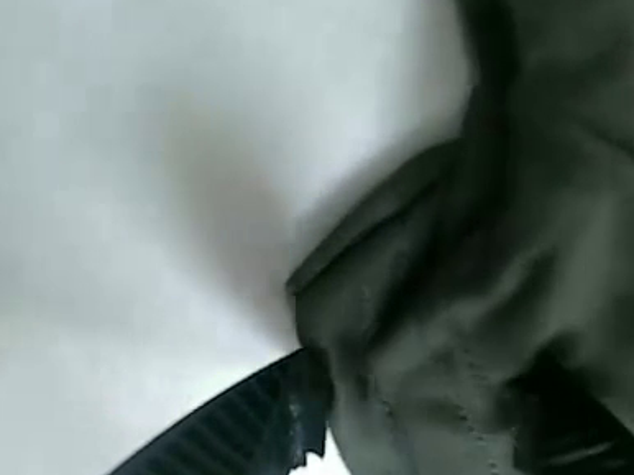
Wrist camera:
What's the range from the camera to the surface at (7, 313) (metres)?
0.121 metres
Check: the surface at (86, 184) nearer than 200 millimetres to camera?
yes
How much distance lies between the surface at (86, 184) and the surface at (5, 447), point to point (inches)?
2.3 inches
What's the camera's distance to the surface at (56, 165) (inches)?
4.2 inches
